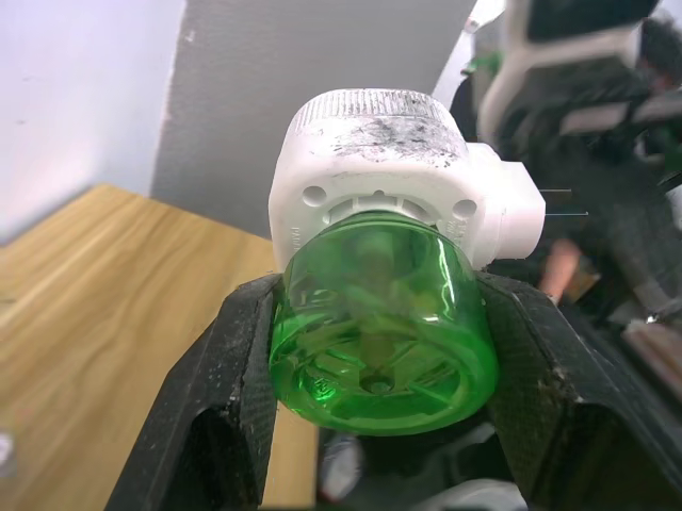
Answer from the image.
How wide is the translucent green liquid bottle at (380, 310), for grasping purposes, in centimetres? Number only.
4.1

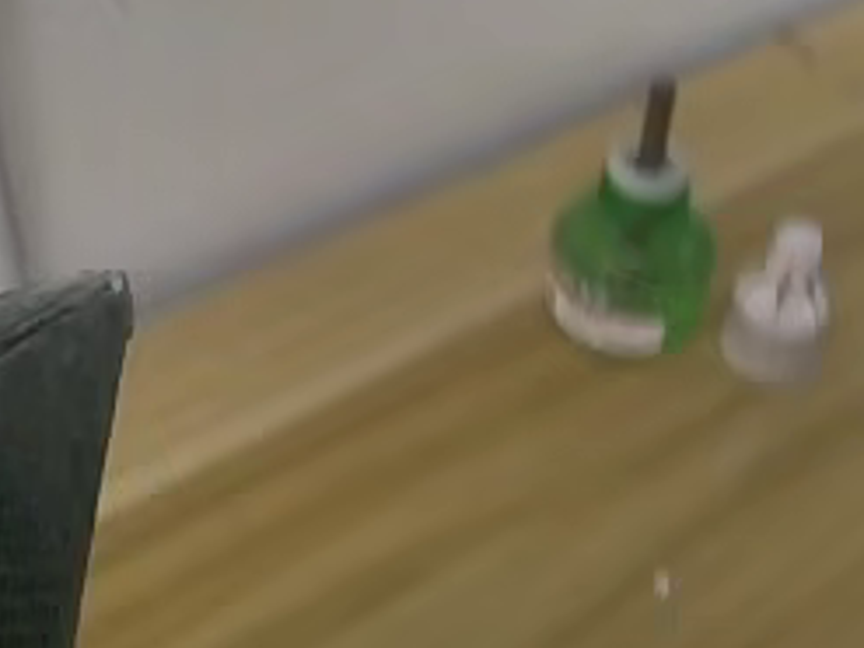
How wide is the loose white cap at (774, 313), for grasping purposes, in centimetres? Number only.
2.5

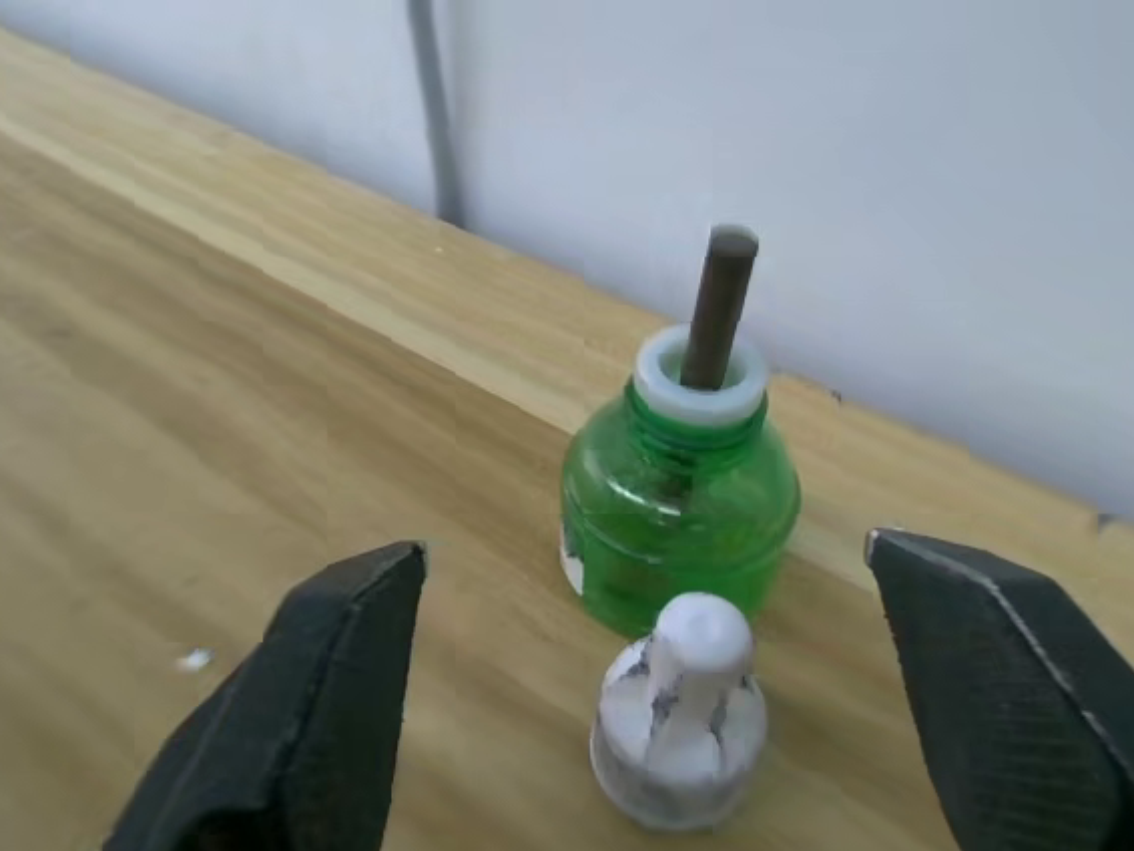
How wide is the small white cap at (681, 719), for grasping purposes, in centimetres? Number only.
2.6

